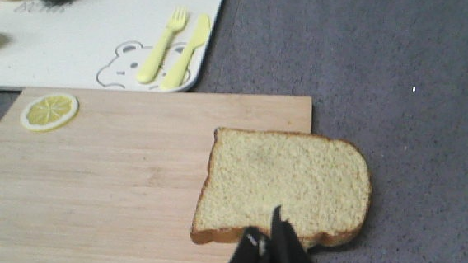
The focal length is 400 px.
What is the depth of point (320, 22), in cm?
55.9
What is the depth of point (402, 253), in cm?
33.0
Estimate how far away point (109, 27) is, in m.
0.568
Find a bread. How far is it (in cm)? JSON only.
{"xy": [310, 175], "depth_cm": 34.5}
